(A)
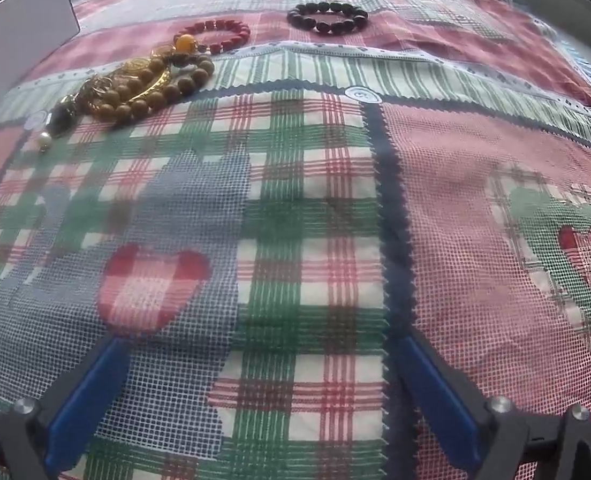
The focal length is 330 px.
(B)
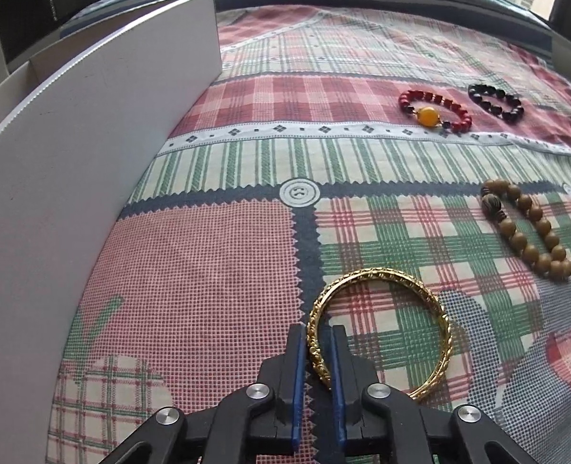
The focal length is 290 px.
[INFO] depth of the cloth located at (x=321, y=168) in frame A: 150 mm
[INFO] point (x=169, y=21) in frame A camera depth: 269 mm
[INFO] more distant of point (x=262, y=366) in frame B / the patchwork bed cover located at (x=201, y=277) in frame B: the patchwork bed cover located at (x=201, y=277) in frame B
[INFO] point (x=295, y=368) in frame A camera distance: 107 mm
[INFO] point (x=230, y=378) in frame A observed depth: 103 mm
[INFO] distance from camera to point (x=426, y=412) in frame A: 87 mm
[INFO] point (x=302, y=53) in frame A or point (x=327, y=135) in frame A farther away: point (x=302, y=53) in frame A
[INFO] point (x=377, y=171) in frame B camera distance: 180 mm
